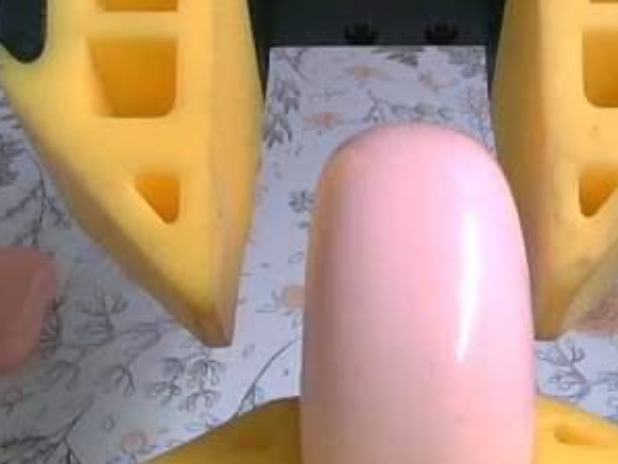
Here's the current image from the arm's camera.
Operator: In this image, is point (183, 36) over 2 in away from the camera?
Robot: Yes
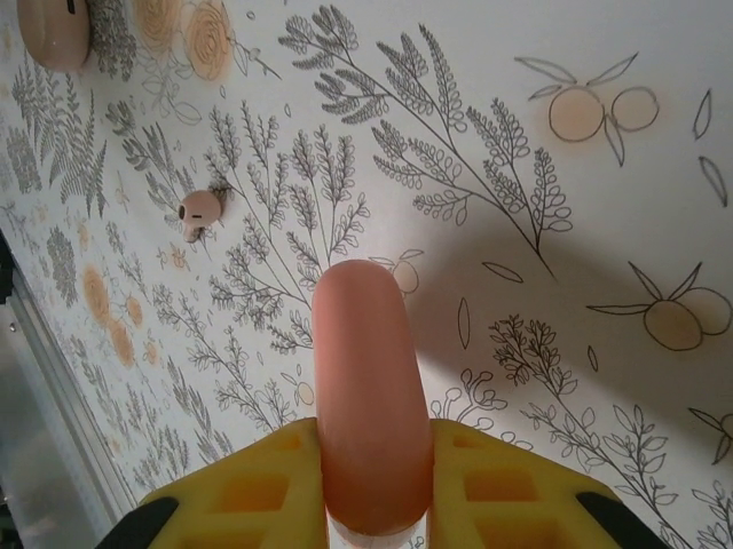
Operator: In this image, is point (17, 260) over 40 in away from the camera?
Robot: No
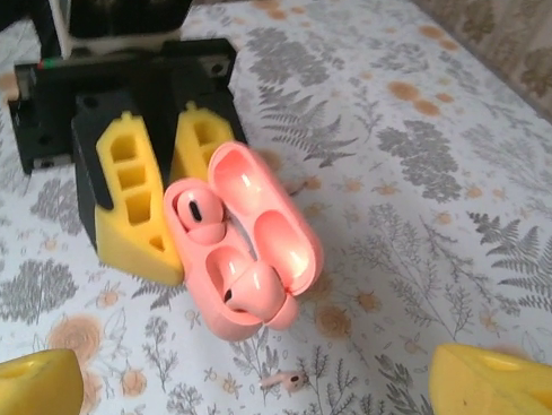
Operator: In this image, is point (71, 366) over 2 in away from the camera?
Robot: Yes
